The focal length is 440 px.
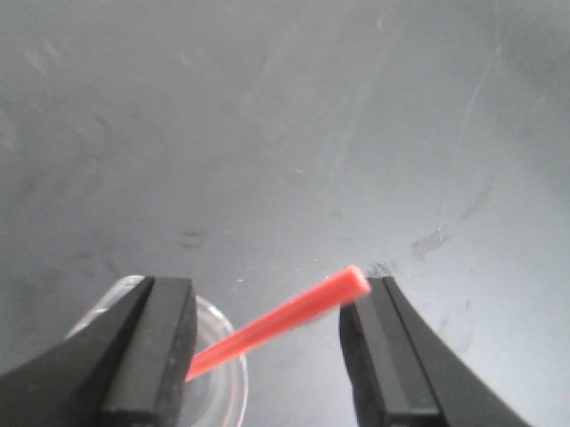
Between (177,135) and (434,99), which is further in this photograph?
(434,99)

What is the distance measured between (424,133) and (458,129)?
0.023 metres

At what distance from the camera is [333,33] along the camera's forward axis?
28.8 cm

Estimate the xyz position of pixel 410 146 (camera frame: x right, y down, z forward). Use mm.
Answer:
(83, -28, 267)

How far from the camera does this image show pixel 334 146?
0.852ft

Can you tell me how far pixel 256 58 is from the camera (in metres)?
0.272

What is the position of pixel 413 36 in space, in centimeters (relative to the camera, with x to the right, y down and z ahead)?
(9.4, -10.6, 29.7)

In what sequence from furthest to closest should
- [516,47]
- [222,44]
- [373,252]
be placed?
[516,47] > [222,44] > [373,252]

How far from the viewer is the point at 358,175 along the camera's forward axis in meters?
0.256

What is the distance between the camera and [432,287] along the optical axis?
9.45 inches

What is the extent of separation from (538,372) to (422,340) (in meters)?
0.196

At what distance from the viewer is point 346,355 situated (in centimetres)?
10.3

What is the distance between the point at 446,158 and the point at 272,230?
118 mm

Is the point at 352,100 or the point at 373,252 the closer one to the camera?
the point at 373,252

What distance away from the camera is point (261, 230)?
236mm

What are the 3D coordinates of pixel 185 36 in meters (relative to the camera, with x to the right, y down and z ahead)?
(-0.054, -0.095, 0.269)

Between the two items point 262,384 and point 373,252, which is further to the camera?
point 373,252

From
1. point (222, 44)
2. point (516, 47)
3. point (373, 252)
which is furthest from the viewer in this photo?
point (516, 47)

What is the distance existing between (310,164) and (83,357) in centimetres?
19.2

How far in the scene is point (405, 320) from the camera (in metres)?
0.092

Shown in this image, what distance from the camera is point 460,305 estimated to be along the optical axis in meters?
0.239

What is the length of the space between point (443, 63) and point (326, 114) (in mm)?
92

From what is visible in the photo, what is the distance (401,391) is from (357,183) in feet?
0.616
